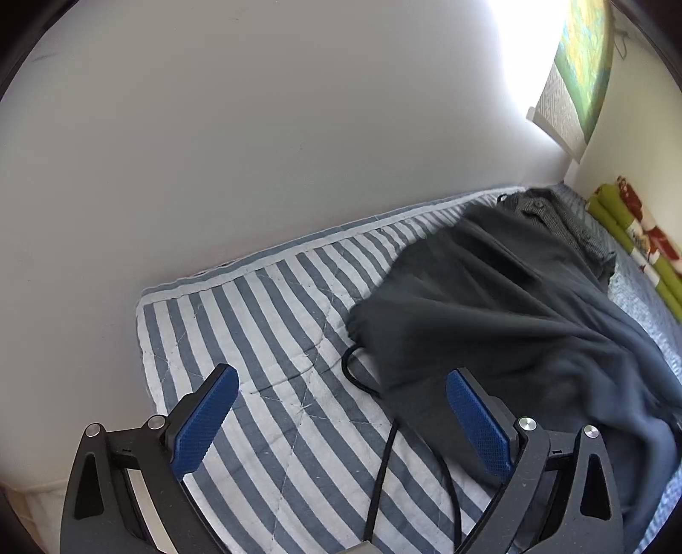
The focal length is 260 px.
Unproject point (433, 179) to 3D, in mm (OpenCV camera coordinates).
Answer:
(140, -163, 359)

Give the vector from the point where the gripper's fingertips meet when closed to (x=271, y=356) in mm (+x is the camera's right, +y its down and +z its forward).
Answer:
(-42, 7, 23)

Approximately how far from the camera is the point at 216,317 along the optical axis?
6.50 inches

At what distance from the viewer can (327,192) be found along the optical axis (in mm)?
267

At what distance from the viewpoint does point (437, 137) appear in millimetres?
306

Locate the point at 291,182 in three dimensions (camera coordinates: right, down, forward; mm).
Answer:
(-47, -100, 236)

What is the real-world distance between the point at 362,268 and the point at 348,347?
74 millimetres

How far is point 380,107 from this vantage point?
23.0cm

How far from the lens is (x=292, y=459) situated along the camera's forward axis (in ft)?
0.373

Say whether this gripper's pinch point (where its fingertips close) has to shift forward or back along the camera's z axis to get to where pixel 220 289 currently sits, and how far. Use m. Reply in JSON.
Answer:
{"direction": "forward", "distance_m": 0.052}

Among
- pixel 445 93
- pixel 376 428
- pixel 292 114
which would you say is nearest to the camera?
pixel 376 428

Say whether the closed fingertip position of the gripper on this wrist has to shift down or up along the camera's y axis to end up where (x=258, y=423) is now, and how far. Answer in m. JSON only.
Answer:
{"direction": "down", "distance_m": 0.038}

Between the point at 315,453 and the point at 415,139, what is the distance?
34.2 cm

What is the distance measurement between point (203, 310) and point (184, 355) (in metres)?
0.036

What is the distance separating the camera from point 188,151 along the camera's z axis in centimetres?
15.5

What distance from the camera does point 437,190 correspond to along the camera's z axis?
37.7 cm

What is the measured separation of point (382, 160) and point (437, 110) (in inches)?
4.42

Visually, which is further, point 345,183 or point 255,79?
point 345,183

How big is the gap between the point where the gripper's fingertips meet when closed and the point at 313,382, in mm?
32

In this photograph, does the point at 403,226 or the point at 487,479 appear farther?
the point at 403,226

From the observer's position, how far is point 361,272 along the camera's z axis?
0.215 m

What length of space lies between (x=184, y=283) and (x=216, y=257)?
0.055m

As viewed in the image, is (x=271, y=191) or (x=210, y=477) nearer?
(x=210, y=477)

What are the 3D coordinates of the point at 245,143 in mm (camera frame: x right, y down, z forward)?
(-77, -117, 181)

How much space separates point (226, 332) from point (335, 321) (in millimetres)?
74

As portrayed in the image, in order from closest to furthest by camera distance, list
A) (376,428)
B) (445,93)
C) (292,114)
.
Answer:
1. (376,428)
2. (292,114)
3. (445,93)

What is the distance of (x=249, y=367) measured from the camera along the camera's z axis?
146 mm
